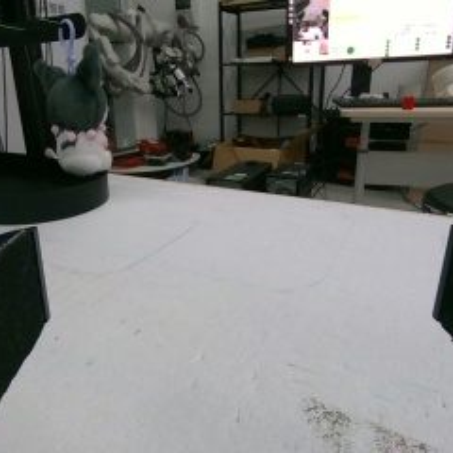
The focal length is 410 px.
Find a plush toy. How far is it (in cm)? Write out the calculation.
Location: (74, 93)
Endpoints: (48, 115), (106, 107)
Size in pixels = √((106 − 48)² + (115 − 107)²) = 59 px
Actual size ≈ 6.5 cm
Depth = focal length × actual size / size in pixels = 410 × 6.5 / 59 = 45.2 cm
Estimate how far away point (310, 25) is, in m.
1.59
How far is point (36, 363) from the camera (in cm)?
20.6
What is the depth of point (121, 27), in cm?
266.8
